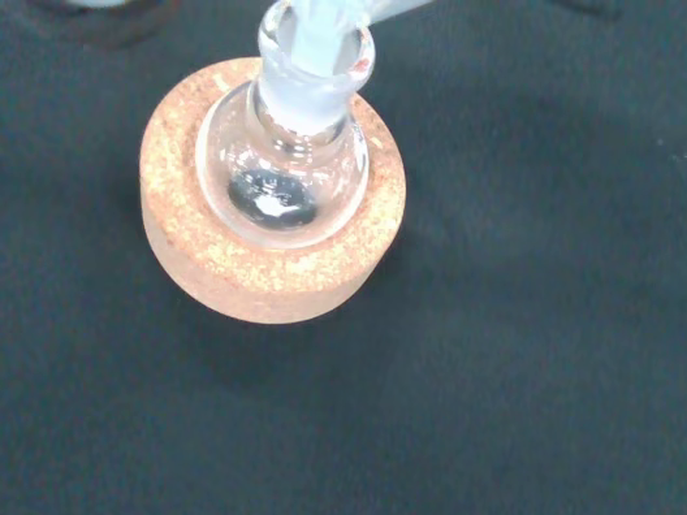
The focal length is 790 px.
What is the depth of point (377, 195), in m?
0.245
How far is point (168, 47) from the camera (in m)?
0.270
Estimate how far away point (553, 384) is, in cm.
27.7
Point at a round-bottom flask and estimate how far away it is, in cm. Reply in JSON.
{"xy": [281, 148], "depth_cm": 21.7}
